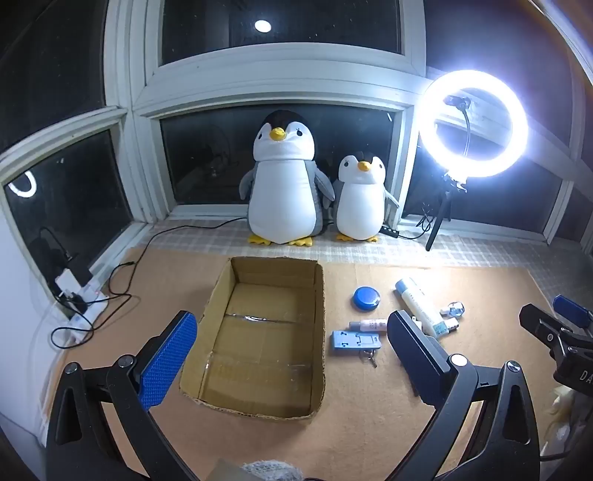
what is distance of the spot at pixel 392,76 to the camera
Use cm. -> That's 35.5 cm.
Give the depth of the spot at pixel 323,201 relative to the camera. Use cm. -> Looks like 53.3 cm.
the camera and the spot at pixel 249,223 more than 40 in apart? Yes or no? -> no
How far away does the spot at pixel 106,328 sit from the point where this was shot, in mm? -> About 319 mm from the camera.
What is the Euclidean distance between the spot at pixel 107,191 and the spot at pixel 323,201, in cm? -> 59.5 cm
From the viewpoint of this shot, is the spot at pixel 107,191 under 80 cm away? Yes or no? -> yes
